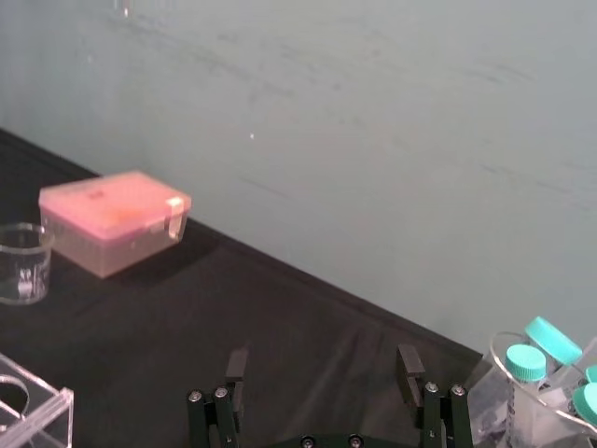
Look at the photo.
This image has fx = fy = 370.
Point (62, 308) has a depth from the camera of 29 cm.
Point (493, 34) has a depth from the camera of 53 cm.
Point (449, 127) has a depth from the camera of 59 cm.
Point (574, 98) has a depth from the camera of 52 cm.
